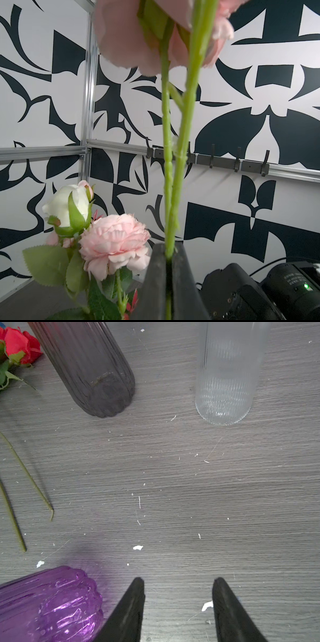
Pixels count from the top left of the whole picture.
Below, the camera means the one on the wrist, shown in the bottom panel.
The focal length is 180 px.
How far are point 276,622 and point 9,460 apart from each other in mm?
443

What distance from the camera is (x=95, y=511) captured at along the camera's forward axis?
0.27 metres

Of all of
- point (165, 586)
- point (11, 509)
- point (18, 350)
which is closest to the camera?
point (165, 586)

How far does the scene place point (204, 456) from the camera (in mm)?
253

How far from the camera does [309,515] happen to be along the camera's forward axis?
0.20 meters

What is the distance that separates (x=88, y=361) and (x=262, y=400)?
0.806 ft

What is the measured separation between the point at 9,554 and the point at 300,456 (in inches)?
16.63

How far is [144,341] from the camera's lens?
0.35 metres

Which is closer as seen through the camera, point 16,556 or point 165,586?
point 165,586

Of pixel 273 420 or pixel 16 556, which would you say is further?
pixel 16 556

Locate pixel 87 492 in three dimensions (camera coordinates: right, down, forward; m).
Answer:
(-0.104, 0.015, 0.281)

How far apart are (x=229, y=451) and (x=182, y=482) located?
0.08 m

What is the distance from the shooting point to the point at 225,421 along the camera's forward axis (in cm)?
25.4

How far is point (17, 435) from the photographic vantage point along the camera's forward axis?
0.35 m

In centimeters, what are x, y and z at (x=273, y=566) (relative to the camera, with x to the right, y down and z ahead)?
(13.2, 9.1, 19.0)

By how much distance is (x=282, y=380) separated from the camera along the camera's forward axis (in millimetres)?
260

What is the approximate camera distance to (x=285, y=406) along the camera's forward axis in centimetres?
24.5
